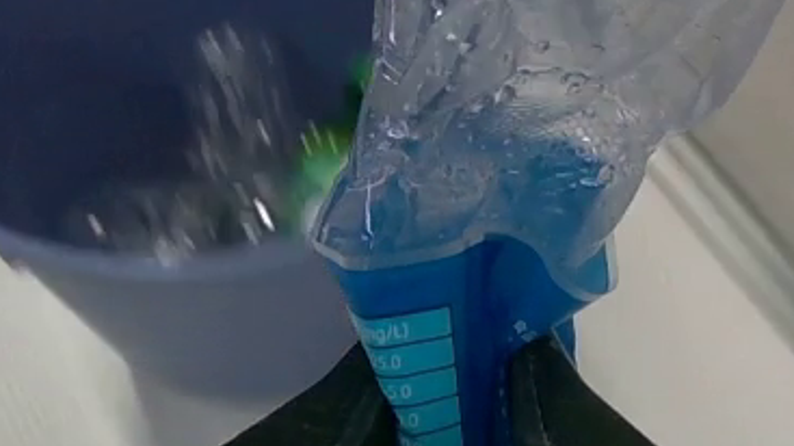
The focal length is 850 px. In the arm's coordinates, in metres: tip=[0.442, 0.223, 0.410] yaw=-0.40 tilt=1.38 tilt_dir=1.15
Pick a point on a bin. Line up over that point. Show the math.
Bin: at (24, 7)
Spot straight below the gripper: (464, 325)
Offset right in the image ≈ -0.197 m
Offset up in the image ≈ 0.224 m
Image right, in the arm's axes = (cos(yaw), sin(yaw)) = (cos(-0.40), sin(-0.40)) = (0.921, -0.389)
Image up, in the arm's axes = (-sin(yaw), cos(yaw)) = (0.389, 0.921)
Move = offset right * image right + offset up * image up = -0.197 * (0.921, -0.389) + 0.224 * (0.389, 0.921) = (-0.094, 0.283) m
Goal = tip + move = (0.442, 0.223) + (-0.094, 0.283) = (0.348, 0.506) m
Length of the move = sqrt((-0.094)^2 + 0.283^2) = 0.298 m
Lined up already (within 0.02 m)? 0.298 >= 0.02, so no
